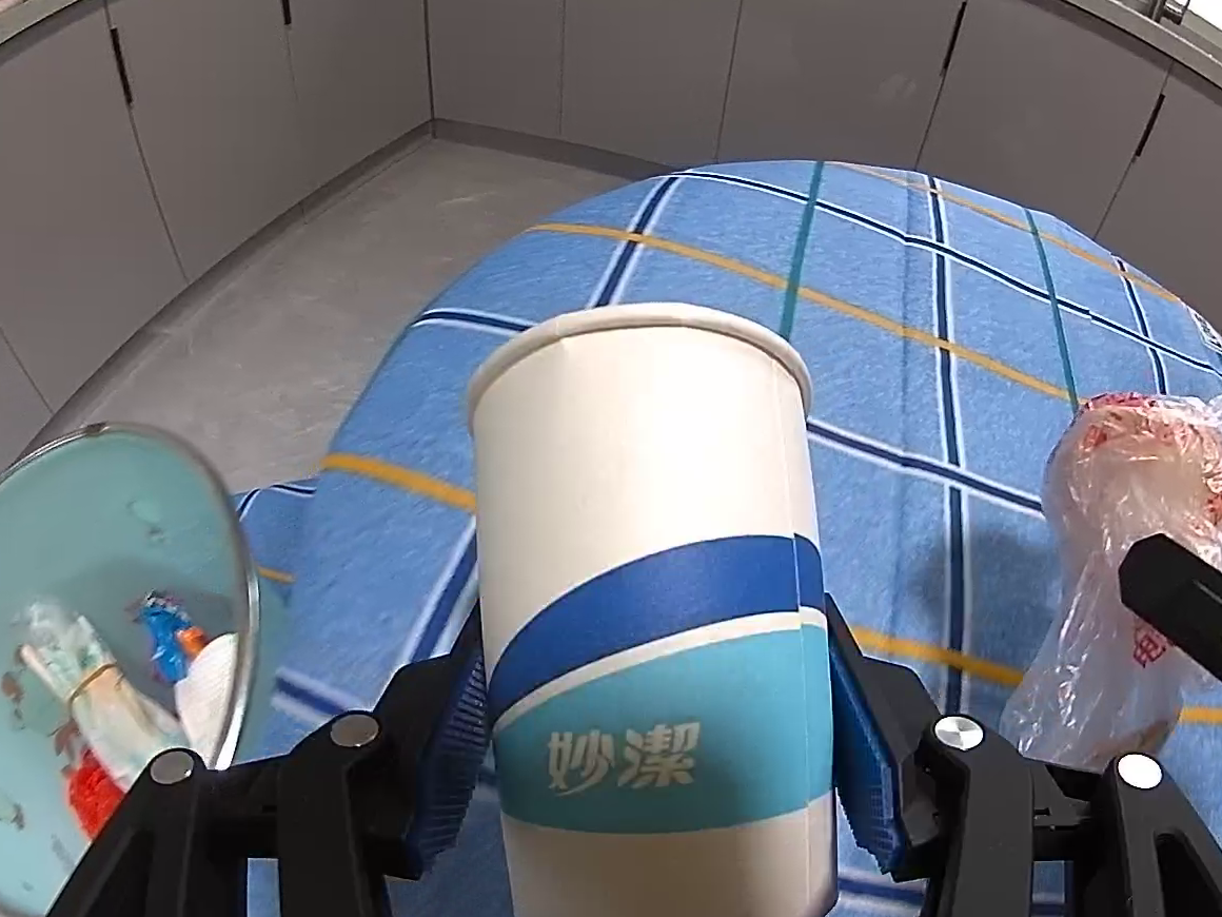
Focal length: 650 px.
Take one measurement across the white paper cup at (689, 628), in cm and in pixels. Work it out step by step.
True span ~ 4.6 cm
Edges: (485, 642), (824, 619)
Apparent span = sqrt((824 - 485)**2 + (642 - 619)**2) = 340 px
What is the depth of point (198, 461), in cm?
21.4
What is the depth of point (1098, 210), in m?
1.053
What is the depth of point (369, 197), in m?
1.428
